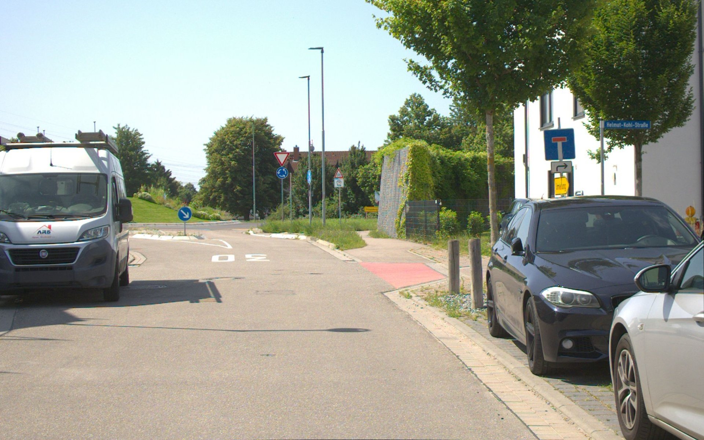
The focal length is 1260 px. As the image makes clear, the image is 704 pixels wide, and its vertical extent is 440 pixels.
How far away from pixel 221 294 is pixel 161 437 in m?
12.1

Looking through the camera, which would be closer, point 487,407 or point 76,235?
point 487,407

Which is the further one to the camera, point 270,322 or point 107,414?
point 270,322

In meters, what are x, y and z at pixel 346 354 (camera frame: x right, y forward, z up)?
(-0.03, 12.23, -1.35)

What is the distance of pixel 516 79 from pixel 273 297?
5.19 meters

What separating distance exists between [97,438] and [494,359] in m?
4.85

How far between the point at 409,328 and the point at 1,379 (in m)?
5.61

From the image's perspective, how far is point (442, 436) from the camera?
26.6 ft

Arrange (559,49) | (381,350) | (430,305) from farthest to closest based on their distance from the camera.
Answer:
(430,305) > (559,49) > (381,350)

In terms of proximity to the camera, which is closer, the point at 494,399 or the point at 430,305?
the point at 494,399

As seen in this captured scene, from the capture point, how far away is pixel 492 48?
16.5 metres

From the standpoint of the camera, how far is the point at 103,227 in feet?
61.0

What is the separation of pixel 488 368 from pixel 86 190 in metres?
10.8

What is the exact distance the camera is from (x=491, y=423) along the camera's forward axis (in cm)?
864

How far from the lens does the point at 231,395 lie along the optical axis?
973 centimetres

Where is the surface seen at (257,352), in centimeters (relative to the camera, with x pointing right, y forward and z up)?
(-91, 1242, -134)

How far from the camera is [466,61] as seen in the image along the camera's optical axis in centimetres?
1699

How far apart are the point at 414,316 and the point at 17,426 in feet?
28.4

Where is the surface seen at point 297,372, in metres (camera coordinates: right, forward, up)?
(-0.46, 11.03, -1.37)

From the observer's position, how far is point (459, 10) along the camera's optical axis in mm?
16010

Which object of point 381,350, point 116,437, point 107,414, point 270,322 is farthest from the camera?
point 270,322

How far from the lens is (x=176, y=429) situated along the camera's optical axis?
27.4ft

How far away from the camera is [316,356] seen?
12.0 meters
